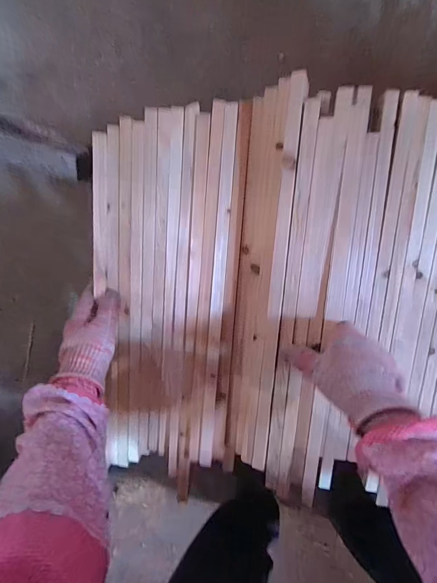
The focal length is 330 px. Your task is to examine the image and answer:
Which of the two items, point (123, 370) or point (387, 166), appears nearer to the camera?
point (387, 166)

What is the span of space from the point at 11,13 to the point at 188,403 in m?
0.739

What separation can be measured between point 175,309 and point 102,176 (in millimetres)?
203

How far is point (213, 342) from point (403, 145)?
1.136ft

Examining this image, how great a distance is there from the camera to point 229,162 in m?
0.430

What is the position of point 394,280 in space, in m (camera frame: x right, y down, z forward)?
(0.231, -0.014, 0.438)

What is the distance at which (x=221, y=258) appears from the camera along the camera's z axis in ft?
1.469

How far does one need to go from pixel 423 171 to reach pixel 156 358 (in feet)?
1.414

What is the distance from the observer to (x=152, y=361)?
1.606 ft

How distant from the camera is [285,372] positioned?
1.425ft

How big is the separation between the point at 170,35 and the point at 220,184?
352mm

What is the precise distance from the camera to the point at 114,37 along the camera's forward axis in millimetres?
589

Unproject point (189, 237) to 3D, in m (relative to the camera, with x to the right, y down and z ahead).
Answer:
(-0.039, -0.073, 0.449)

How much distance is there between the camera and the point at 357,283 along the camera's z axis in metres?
0.443

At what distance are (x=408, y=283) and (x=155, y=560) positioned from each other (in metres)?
0.806

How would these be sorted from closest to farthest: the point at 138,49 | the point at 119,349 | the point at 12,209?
the point at 119,349, the point at 138,49, the point at 12,209

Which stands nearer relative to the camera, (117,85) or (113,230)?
(113,230)

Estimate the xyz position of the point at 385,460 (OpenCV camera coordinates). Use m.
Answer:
(0.144, 0.145, 0.286)

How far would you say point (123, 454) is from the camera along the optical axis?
0.523m

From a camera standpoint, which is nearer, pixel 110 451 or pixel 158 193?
pixel 158 193

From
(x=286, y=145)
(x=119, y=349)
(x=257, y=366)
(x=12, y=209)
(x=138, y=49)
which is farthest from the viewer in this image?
(x=12, y=209)

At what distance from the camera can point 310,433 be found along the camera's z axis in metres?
0.436

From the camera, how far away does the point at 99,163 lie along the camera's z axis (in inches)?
17.19
